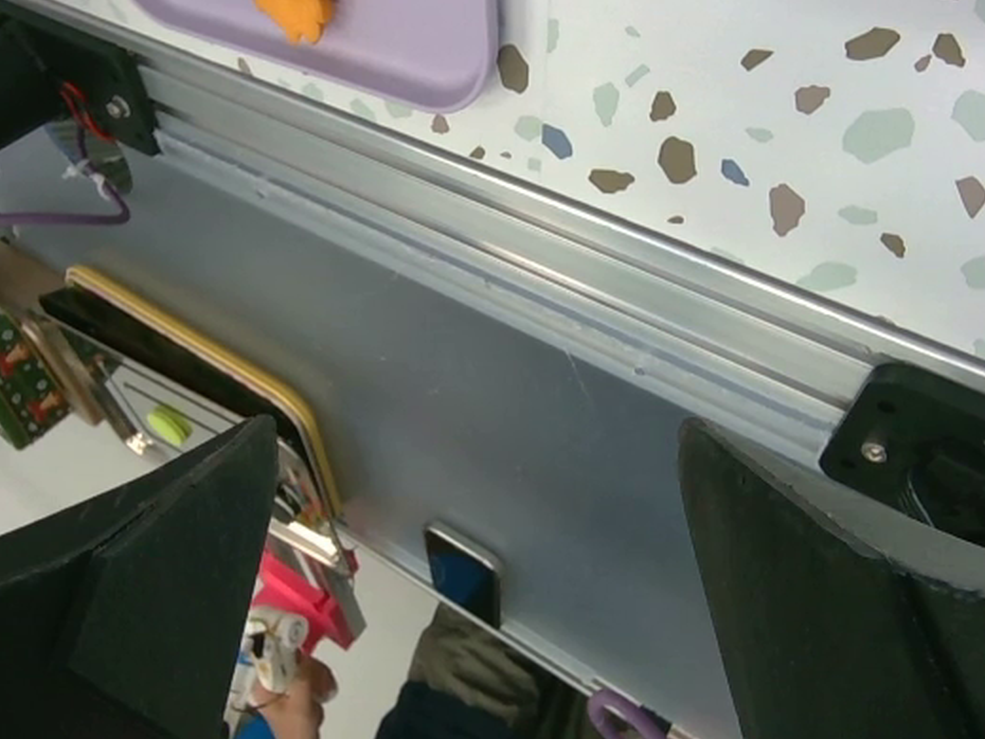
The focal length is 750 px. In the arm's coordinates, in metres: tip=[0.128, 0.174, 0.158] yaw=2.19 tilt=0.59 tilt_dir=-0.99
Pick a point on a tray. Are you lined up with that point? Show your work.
Tray: at (411, 36)
Where the gripper would land: (748, 91)
Error right in the image ≈ -0.131 m
Error up in the image ≈ -0.016 m, after correcting for the viewing angle (in raw pixels, the point is above the landing spot)
Image right, in the arm's axes = (cos(yaw), sin(yaw)) = (cos(2.19), sin(2.19)) = (-0.580, 0.814)
Image up, in the arm's axes = (-sin(yaw), cos(yaw)) = (-0.814, -0.580)
Move = error right × image right + error up × image up = -0.131 × (-0.580, 0.814) + (-0.016) × (-0.814, -0.580) = (0.089, -0.097) m
New position = tip + move = (0.128, 0.174) + (0.089, -0.097) = (0.217, 0.077) m
Distance to move = √(0.089² + (-0.097)²) = 0.132 m
Lined up (within 0.02 m)? 0.132 ≥ 0.02, so no
